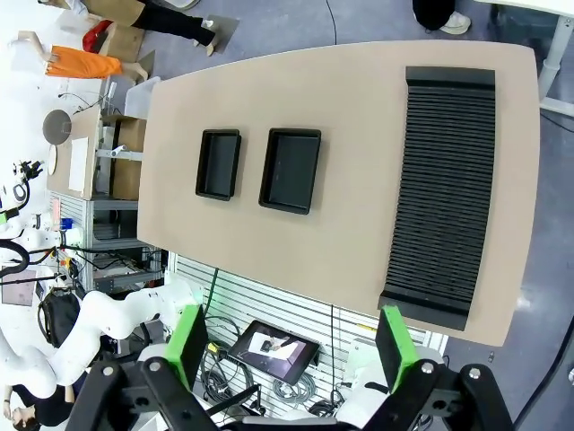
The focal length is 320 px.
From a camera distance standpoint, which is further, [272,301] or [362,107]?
[272,301]

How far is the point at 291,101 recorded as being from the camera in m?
0.74

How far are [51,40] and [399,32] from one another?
343.1 centimetres

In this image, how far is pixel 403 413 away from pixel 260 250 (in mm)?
738

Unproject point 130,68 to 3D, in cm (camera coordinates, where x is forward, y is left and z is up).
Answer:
(249.8, 145.6, 145.0)

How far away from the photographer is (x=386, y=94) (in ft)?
2.02

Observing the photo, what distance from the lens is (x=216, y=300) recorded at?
3.630 feet

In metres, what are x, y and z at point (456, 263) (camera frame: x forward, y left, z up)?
(0.534, -0.315, -0.072)

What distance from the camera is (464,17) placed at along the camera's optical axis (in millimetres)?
1145

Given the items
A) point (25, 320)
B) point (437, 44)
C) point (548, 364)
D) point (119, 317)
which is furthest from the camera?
point (25, 320)

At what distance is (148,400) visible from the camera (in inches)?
3.80

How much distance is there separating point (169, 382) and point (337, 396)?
0.89 m

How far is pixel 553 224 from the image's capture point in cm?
106.1

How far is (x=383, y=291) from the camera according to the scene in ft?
2.00

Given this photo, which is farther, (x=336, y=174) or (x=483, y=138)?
(x=336, y=174)

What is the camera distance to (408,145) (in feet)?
1.90

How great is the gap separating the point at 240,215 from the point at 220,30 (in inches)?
74.45

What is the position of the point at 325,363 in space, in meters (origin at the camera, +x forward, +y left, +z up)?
(0.869, -0.112, -0.403)

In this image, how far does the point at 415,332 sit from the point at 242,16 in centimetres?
220.9

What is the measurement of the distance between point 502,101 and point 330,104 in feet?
1.24

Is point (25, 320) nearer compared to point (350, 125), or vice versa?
point (350, 125)

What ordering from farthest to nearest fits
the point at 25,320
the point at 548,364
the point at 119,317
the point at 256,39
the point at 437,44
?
the point at 25,320
the point at 256,39
the point at 548,364
the point at 119,317
the point at 437,44

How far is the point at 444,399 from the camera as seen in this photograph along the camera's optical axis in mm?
93
